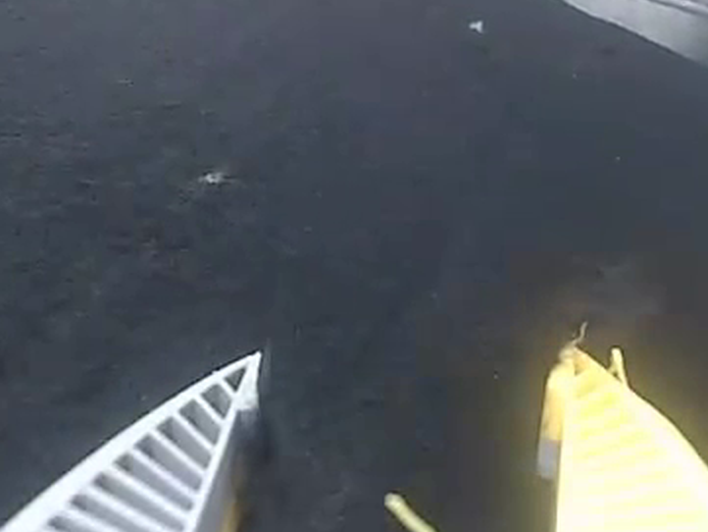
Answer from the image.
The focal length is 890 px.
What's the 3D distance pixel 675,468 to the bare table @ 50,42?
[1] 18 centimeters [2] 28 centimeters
2
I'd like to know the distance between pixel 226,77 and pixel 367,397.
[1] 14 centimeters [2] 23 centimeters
1
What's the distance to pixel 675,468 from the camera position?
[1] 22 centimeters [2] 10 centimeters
2
